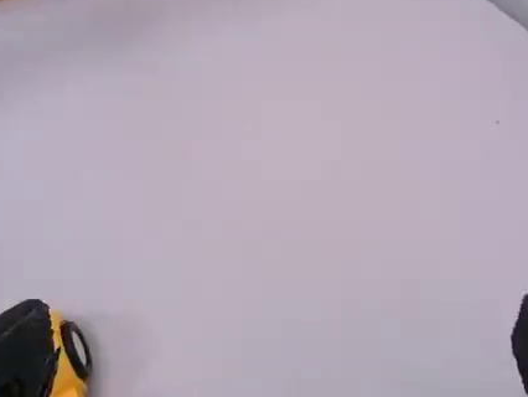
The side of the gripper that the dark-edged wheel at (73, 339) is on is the left.
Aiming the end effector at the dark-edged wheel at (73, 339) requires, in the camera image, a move down.
